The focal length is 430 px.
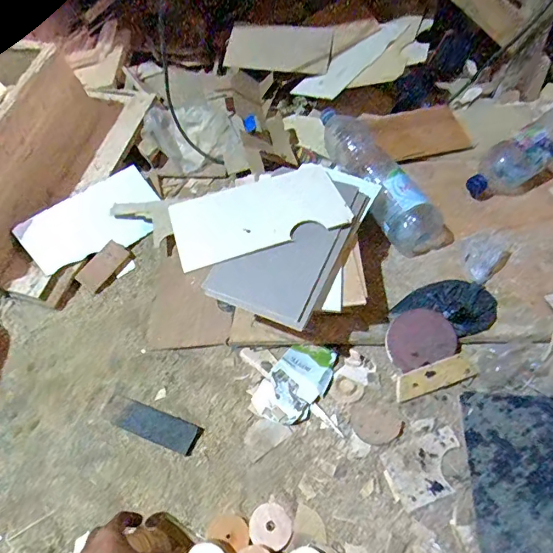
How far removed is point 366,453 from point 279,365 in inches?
6.48

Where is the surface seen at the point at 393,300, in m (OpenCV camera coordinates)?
(0.182, 0.037, 0.667)

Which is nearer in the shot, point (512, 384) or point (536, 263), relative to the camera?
point (512, 384)

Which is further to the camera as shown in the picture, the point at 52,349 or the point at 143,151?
the point at 143,151

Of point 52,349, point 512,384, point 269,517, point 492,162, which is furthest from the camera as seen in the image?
point 492,162

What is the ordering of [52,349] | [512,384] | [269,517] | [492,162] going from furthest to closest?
[492,162], [52,349], [512,384], [269,517]

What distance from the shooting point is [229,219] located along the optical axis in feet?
2.033

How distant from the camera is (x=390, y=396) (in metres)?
0.597

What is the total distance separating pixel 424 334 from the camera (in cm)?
62.5

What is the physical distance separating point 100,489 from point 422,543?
16.36 inches

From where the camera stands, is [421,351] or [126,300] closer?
[421,351]

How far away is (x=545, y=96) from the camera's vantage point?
883 millimetres

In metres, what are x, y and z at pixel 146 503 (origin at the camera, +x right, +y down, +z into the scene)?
(-0.170, 0.296, 0.557)

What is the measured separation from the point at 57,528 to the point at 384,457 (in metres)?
0.433

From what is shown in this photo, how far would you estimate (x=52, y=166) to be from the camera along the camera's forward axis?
0.799 m

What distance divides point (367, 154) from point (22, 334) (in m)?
0.668

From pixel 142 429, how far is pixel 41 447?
0.497ft

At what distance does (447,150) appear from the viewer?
867mm

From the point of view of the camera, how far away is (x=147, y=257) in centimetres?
77.0

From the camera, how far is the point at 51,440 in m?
0.611

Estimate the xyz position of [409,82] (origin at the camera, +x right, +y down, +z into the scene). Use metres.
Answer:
(0.263, -0.384, 0.844)

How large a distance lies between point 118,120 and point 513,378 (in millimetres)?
830

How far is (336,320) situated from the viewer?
0.647m
